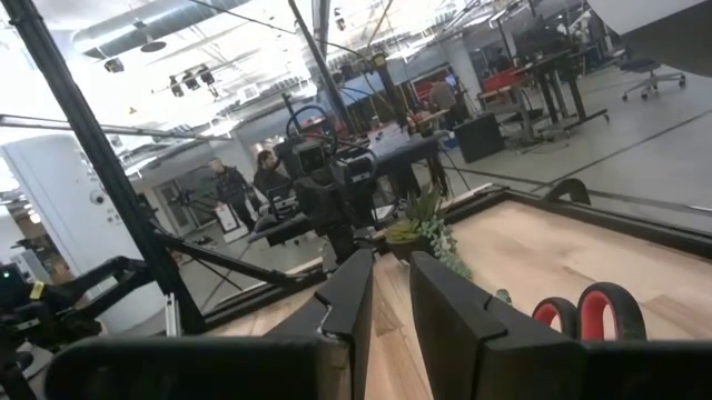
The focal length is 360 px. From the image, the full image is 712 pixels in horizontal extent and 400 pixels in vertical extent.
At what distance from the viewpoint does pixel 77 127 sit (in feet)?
2.22

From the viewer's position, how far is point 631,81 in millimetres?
4638

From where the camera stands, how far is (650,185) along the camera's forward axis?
2.52 m

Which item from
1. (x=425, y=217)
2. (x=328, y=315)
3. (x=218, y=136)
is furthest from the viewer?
(x=218, y=136)

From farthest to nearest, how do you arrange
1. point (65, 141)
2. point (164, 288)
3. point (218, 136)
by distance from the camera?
point (218, 136)
point (65, 141)
point (164, 288)

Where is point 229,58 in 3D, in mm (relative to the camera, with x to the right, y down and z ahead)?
(-1648, -1876, 4650)

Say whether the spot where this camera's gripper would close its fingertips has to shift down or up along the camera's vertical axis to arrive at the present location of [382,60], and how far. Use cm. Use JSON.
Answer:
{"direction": "up", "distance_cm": 67.4}

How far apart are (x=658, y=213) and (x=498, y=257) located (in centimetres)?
225.2

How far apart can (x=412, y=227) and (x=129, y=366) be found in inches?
24.35

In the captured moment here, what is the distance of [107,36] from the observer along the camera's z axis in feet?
10.98

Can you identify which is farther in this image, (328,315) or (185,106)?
(185,106)

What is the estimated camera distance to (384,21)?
4610mm

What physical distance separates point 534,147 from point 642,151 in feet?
5.23

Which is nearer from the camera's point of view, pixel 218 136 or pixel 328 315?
pixel 328 315

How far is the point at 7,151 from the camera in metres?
3.50

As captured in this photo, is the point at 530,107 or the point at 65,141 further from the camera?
the point at 530,107

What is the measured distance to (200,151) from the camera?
494.7 centimetres

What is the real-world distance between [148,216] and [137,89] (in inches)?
183.83

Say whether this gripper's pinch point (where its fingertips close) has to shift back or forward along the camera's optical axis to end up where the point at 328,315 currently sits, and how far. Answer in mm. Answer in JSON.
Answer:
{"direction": "back", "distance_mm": 44}

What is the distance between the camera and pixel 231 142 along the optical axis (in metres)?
5.00

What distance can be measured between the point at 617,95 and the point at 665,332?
550.7cm

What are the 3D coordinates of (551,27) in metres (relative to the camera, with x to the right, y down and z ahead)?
(2.466, -2.233, 4.535)

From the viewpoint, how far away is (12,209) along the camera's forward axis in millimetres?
4003

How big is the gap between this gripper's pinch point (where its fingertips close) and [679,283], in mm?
406

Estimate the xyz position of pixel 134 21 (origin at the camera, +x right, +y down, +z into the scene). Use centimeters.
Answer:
(-208.3, -169.7, 333.7)

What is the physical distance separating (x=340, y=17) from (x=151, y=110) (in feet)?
8.79

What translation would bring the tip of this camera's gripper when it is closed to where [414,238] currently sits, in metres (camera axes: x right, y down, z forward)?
(0.088, 0.042, 0.513)
